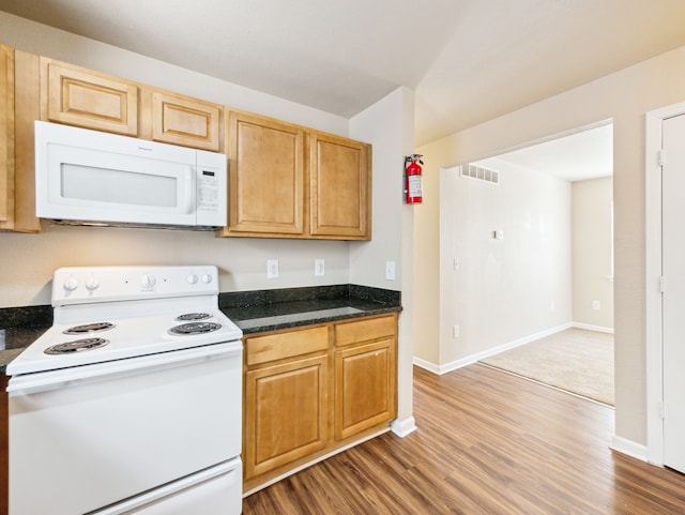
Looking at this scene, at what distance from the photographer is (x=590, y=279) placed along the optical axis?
16.8 ft

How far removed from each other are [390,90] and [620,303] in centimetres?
217

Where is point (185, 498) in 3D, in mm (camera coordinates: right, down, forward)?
(-690, 1060, 1321)

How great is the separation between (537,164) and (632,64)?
2452 millimetres

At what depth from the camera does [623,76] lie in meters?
1.96

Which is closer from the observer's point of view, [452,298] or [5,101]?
[5,101]

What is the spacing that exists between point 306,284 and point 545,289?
4.20 metres

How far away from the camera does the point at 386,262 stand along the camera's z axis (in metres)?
2.32

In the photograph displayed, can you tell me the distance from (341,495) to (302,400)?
524 millimetres

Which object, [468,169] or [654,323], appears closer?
[654,323]

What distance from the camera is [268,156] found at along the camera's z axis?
1.98m

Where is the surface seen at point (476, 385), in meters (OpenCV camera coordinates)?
(1.34, 1.28, 2.99)

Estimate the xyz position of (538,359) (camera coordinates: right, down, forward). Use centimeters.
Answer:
(243, 126, 372)

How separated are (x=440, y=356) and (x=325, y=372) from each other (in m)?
1.86

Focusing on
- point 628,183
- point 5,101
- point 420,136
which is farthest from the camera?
point 420,136

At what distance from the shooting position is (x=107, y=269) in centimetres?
161

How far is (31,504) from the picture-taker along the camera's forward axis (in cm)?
107

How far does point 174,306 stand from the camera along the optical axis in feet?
5.82

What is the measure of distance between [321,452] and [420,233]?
2.44 meters

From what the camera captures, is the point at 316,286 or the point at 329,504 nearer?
the point at 329,504

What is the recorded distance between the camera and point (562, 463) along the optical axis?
190 centimetres

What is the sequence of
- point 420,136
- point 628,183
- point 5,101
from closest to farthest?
point 5,101 → point 628,183 → point 420,136

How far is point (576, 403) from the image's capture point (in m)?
2.66
